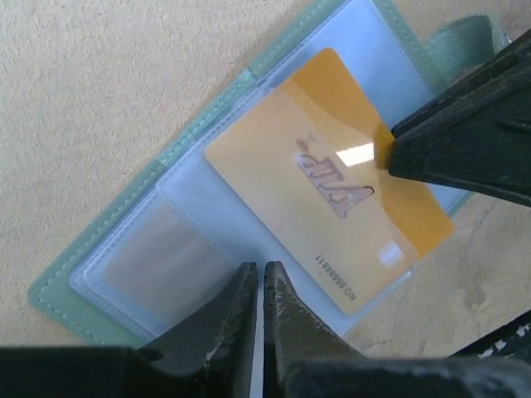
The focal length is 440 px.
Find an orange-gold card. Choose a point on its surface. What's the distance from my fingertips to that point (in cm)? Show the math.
Where the fingertips would meet: at (259, 272), depth ≈ 14.8 cm
Orange-gold card: at (302, 157), depth ≈ 15.0 cm
Forward = object depth - fingertip depth = 15.0 - 14.8 = 0.2 cm
Right of the fingertips ≈ 1.4 cm
Down from the fingertips ≈ -3.9 cm
Straight-line distance = √(forward² + right² + down²) = √(0.2² + 1.4² + (-3.9)²) = 4.1 cm
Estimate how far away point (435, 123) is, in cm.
13.7
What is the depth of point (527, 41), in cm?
13.5
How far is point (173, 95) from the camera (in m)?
0.14
